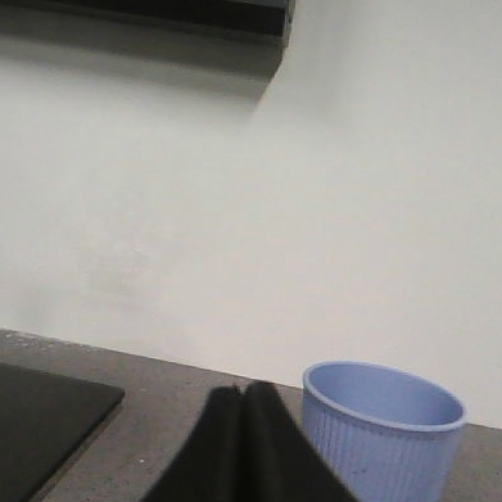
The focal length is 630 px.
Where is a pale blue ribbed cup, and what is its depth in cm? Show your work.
Pixel: (381, 424)
Endpoints: (302, 420), (446, 473)
Size in pixels = √((446 − 302)² + (473 − 420)²) = 153 px
Physical size ≈ 7.0 cm
Distance from the camera = focal length × physical size ÷ size in pixels = 630 × 7.0 ÷ 153 = 28.8 cm
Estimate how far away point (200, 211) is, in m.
0.588
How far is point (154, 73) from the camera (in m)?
0.573
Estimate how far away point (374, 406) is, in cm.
35.7
